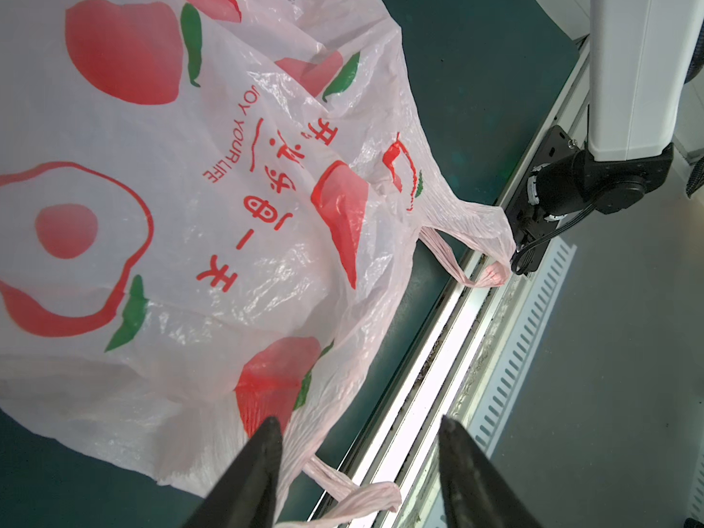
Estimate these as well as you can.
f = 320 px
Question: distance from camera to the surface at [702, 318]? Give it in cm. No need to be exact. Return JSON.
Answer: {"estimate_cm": 51}

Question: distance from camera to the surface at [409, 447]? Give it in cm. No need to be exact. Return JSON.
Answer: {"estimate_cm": 32}

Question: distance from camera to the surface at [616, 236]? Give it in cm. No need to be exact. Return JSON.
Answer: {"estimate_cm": 46}

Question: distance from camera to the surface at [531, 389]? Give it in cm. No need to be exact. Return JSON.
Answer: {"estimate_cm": 37}

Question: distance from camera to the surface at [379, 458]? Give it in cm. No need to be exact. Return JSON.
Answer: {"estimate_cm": 31}

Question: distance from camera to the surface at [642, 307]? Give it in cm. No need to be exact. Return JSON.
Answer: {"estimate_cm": 46}

